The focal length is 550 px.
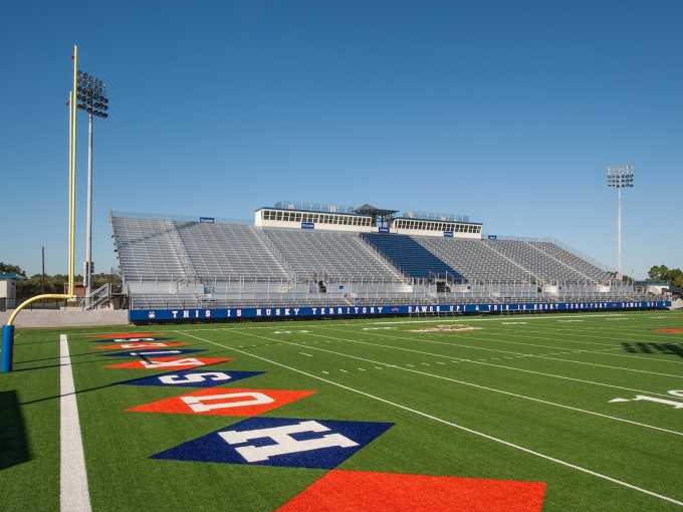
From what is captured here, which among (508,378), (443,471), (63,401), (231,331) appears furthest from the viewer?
(231,331)

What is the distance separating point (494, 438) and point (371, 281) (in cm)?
3680

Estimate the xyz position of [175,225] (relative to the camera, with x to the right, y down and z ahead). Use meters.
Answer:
(-13.90, -2.56, 46.16)

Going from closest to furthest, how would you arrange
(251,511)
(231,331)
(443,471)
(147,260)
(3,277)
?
(251,511) < (443,471) < (231,331) < (147,260) < (3,277)

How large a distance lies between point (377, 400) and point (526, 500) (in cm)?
462

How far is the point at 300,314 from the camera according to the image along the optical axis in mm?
33812

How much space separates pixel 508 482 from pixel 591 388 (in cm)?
622

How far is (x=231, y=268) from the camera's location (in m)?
40.6

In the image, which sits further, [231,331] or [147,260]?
[147,260]

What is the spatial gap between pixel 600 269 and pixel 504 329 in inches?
1532

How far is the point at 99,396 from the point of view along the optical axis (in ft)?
32.3

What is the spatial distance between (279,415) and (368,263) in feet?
130

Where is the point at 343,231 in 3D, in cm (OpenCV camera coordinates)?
(16, -247, 5534)

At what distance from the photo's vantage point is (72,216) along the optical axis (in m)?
13.7

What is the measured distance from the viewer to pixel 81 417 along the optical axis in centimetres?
826

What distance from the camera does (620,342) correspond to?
1973cm

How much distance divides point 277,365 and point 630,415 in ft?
26.1

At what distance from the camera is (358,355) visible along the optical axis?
52.0 feet

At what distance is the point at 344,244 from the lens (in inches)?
2023

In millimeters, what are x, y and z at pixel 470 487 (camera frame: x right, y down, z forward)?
(1285, 2305, 5473)

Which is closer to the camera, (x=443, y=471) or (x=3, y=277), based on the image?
(x=443, y=471)

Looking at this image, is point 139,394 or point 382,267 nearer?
point 139,394

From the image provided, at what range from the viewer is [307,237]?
2007 inches
